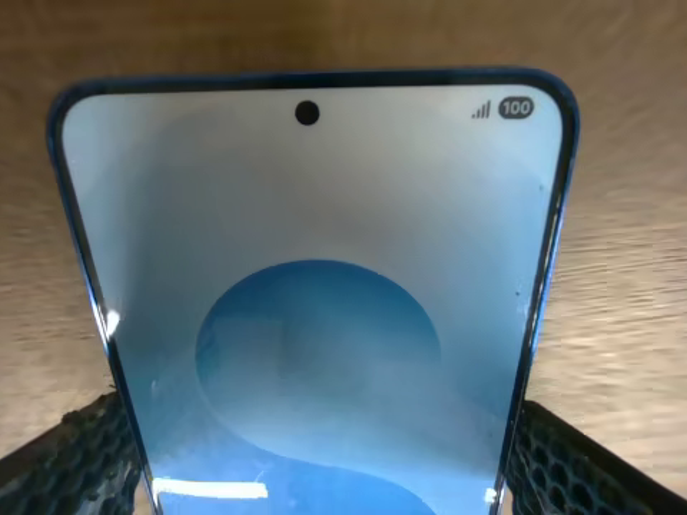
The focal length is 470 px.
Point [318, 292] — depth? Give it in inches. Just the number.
3.0
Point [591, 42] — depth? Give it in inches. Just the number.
4.6
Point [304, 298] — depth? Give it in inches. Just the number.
3.0
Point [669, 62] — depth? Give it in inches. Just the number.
4.7
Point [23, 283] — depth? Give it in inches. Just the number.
5.0
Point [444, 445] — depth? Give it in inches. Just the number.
3.6
